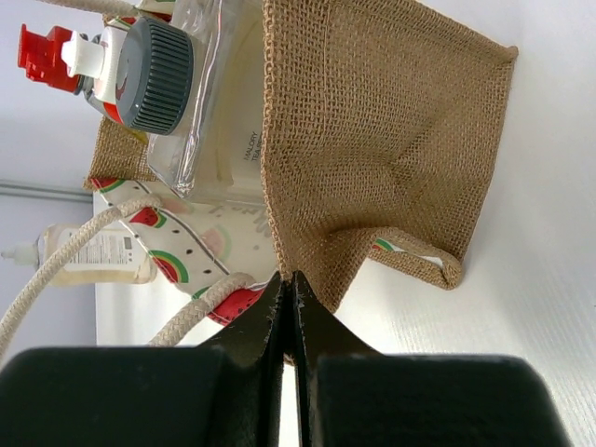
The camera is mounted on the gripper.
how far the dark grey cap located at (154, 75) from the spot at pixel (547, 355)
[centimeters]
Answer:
~22.9 cm
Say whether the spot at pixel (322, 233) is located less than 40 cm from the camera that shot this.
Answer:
Yes
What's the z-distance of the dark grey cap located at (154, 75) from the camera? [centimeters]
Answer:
~16.5 cm
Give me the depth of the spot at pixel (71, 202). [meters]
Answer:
~0.980 m
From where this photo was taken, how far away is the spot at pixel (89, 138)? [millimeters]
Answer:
~805 mm
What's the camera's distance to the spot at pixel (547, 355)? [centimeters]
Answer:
~17.6 cm
